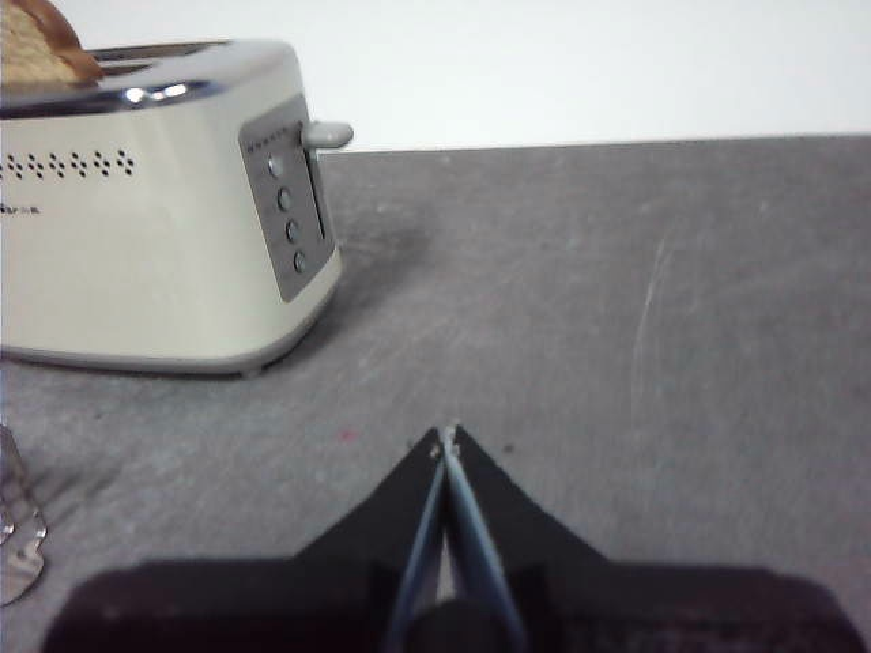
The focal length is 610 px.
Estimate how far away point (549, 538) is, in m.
0.085
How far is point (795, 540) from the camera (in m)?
0.258
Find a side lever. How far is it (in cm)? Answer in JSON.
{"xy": [328, 134], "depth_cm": 37.4}
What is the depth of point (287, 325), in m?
0.387
